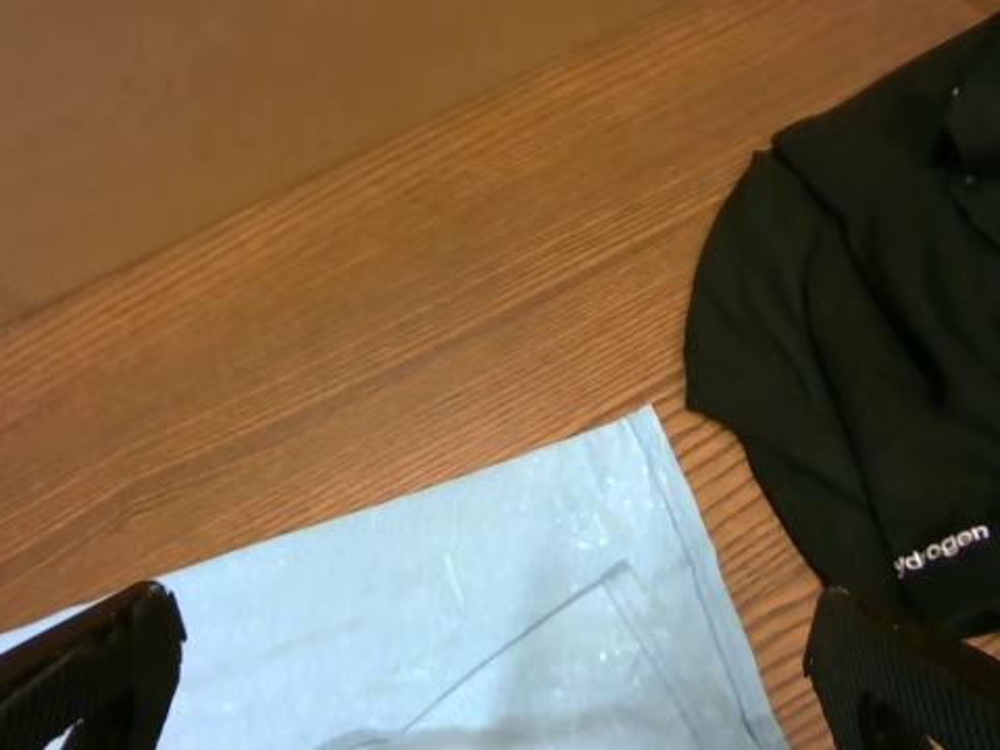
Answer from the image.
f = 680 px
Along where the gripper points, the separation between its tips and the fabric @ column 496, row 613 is 184 mm.
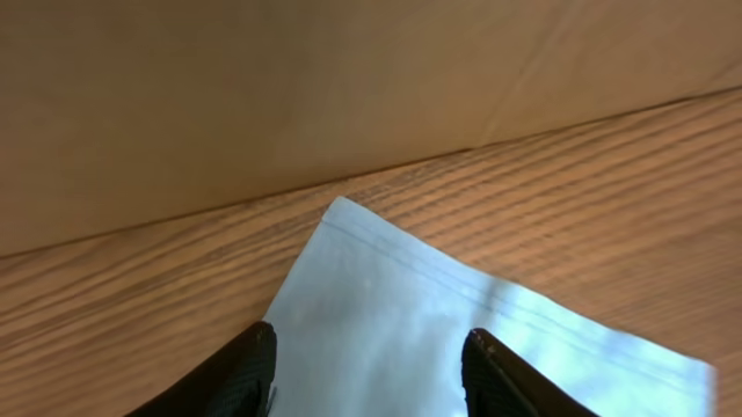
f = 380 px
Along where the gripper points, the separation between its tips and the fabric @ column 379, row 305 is 70 mm.
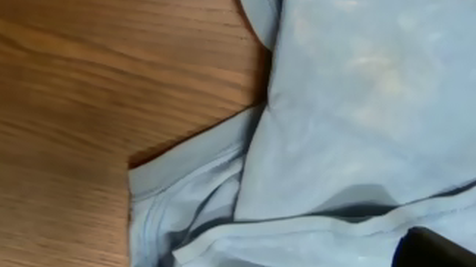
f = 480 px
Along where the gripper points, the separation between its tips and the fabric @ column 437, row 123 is 154 mm.
